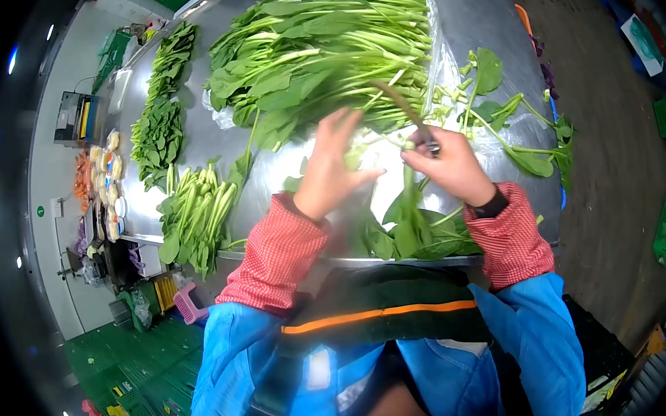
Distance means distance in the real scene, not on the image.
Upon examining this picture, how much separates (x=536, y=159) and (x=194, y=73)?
3.479 ft

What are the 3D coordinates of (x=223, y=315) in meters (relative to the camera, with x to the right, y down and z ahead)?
(-0.158, 0.153, 0.289)

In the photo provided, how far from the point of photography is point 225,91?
1.550ft

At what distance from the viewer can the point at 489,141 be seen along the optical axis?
408 mm

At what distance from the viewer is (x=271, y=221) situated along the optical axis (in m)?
0.293

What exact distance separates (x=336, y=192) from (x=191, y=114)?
27.99 inches

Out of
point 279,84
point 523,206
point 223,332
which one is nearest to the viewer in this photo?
point 523,206

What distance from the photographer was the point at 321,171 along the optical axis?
0.995 feet

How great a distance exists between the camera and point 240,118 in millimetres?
556

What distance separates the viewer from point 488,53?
389mm

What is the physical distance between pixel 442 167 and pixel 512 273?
0.176 metres

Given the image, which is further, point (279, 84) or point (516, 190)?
point (279, 84)

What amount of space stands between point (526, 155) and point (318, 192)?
448 mm

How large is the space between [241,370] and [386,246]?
0.375 metres

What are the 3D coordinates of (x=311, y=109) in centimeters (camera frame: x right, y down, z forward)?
(-4.8, -20.6, 47.0)

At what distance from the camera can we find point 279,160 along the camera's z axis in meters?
0.593

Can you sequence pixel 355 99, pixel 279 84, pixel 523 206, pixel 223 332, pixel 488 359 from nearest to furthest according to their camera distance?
1. pixel 488 359
2. pixel 523 206
3. pixel 223 332
4. pixel 279 84
5. pixel 355 99

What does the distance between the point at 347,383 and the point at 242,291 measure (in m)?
0.210

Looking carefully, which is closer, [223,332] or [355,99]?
[223,332]

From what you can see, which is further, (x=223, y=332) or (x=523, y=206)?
(x=223, y=332)

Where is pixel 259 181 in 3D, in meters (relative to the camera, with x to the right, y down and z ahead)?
(-0.197, -0.070, 0.615)

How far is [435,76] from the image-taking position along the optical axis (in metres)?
0.424

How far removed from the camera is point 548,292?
19.7 cm
